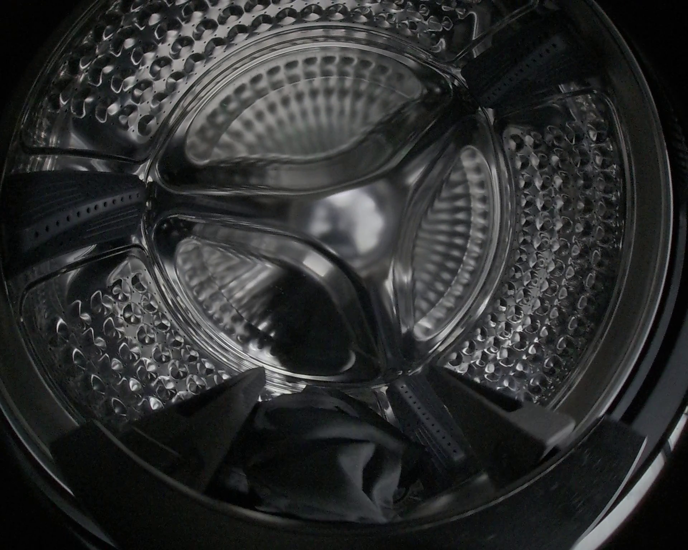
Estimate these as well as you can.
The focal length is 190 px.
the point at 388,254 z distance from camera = 19.6 centimetres
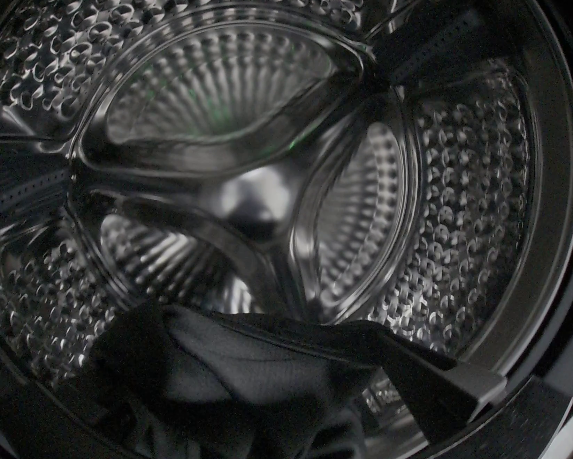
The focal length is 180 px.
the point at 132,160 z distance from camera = 15.8 centimetres
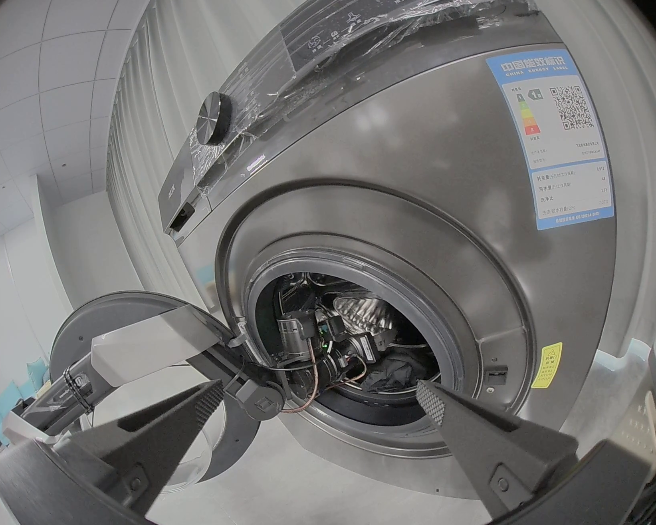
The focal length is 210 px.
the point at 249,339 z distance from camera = 36.1 centimetres
